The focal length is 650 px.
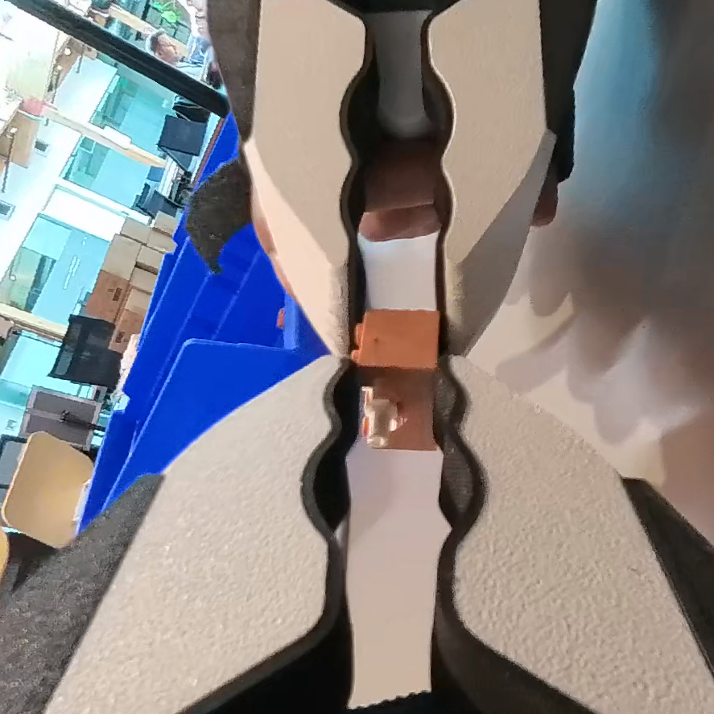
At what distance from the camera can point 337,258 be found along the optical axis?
0.470 ft

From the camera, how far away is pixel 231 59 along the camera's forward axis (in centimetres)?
16.5

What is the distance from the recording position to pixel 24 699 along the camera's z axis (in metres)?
0.06

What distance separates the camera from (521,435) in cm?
10.0

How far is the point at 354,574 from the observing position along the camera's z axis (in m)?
0.30

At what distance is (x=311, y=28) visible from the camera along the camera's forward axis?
6.51 inches

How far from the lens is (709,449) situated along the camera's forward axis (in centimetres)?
16.0
